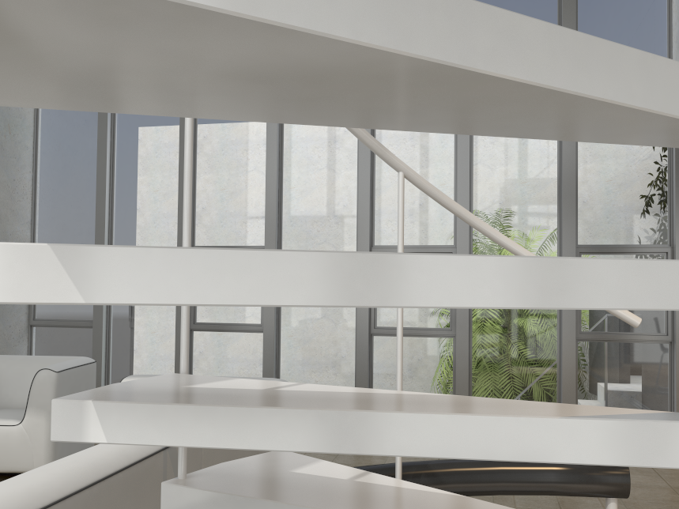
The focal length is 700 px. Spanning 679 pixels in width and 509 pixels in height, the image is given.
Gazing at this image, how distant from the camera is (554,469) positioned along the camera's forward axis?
76.4 inches

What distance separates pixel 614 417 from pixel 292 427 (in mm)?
419

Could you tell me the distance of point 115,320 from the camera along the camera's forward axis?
282 inches

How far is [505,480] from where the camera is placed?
1919mm

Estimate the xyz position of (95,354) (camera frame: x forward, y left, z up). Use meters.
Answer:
(7.06, 2.50, -1.02)

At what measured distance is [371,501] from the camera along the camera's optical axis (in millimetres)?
1196

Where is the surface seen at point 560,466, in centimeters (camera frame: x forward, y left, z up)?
(194, -61, -59)

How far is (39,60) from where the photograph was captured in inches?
22.2

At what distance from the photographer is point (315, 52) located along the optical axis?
544 mm

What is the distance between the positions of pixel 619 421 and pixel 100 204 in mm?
6893

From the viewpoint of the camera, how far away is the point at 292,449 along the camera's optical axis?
94 centimetres

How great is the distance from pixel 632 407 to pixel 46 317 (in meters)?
5.82

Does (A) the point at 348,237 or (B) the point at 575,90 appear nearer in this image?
(B) the point at 575,90

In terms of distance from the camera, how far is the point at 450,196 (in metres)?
6.57

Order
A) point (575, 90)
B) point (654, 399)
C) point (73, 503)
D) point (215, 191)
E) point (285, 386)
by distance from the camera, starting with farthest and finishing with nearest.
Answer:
point (215, 191), point (654, 399), point (73, 503), point (285, 386), point (575, 90)

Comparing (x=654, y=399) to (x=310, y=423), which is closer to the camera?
(x=310, y=423)

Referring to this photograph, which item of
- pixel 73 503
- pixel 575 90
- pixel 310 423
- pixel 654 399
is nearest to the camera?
pixel 575 90

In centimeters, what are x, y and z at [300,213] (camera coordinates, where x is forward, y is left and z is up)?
(684, 38, 40)

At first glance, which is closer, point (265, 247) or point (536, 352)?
point (536, 352)

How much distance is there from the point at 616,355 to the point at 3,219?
597cm

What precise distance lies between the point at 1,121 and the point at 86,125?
829mm

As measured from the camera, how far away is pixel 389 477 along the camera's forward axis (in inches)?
53.3

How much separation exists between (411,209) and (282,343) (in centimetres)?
179
